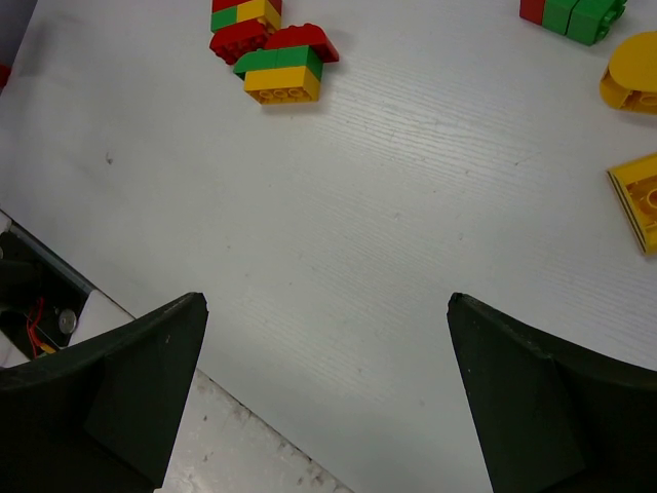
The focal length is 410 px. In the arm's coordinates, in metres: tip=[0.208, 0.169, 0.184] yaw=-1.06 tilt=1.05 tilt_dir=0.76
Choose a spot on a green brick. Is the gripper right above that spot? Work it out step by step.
Green brick: pixel (585, 20)
Spot straight below the gripper: (421, 302)
Offset right in the image ≈ 0.122 m
Offset up in the image ≈ 0.187 m
Image right, in the arm's axes = (cos(yaw), sin(yaw)) = (cos(-1.06), sin(-1.06)) = (0.489, -0.872)
Image up, in the arm's axes = (-sin(yaw), cos(yaw)) = (0.872, 0.489)
Move = offset right · image right + offset up · image up = 0.122 · (0.489, -0.872) + 0.187 · (0.872, 0.489) = (0.223, -0.015) m
Target = tip + move = (0.208, 0.169) + (0.223, -0.015) = (0.431, 0.154) m
Distance to move = √(0.223² + (-0.015)²) = 0.224 m
Lined up (within 0.02 m)? 0.224 ≥ 0.02, so no
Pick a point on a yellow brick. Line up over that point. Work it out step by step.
Yellow brick: pixel (293, 84)
Spot straight below the gripper: (421, 302)
Offset right in the image ≈ -0.099 m
Offset up in the image ≈ 0.188 m
Image right, in the arm's axes = (cos(yaw), sin(yaw)) = (cos(-1.06), sin(-1.06)) = (0.489, -0.872)
Image up, in the arm's axes = (-sin(yaw), cos(yaw)) = (0.872, 0.489)
Move = offset right · image right + offset up · image up = -0.099 · (0.489, -0.872) + 0.188 · (0.872, 0.489) = (0.116, 0.178) m
Target = tip + move = (0.208, 0.169) + (0.116, 0.178) = (0.324, 0.347) m
Distance to move = √(0.116² + 0.178²) = 0.212 m
Lined up to begin with (within 0.02 m)? 0.212 ≥ 0.02, so no
